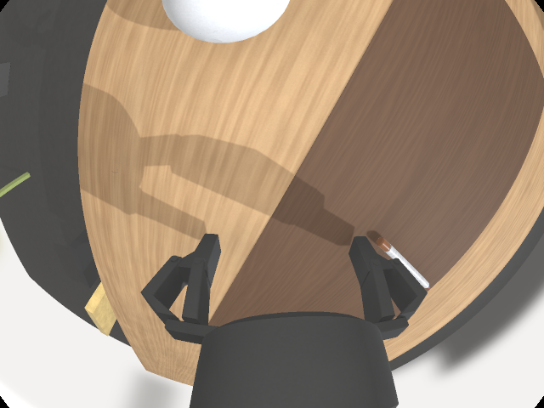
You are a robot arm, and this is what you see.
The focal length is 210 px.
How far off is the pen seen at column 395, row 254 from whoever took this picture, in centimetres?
13.8 cm
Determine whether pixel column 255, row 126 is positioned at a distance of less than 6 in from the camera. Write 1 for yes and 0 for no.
1
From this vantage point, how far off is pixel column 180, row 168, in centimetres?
11.7 cm
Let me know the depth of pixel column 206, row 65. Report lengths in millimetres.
87 mm
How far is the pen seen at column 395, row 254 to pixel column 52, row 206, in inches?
90.7 in
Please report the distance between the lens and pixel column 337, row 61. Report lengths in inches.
3.3 in
